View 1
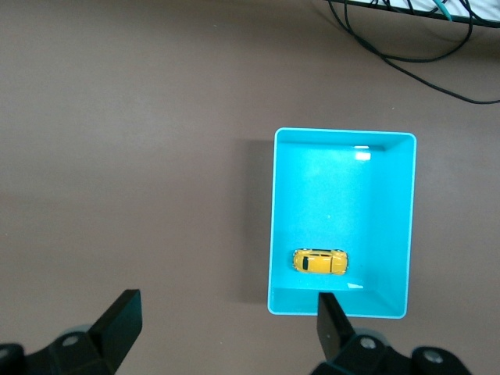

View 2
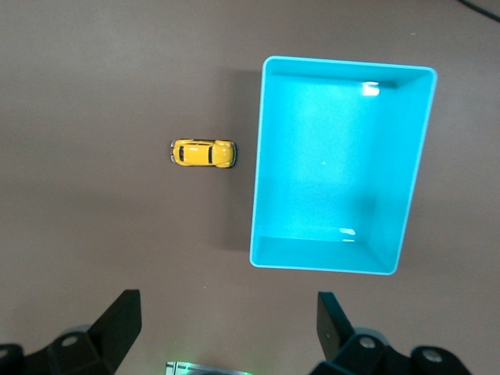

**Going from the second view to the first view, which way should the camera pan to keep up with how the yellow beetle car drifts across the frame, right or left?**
right

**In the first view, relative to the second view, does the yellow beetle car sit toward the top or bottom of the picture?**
bottom

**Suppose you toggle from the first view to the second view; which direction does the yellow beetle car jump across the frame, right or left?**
left

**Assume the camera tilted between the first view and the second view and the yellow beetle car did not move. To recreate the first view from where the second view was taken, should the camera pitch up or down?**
up

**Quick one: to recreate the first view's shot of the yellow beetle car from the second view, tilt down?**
no

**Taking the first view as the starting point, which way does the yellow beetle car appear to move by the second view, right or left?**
left

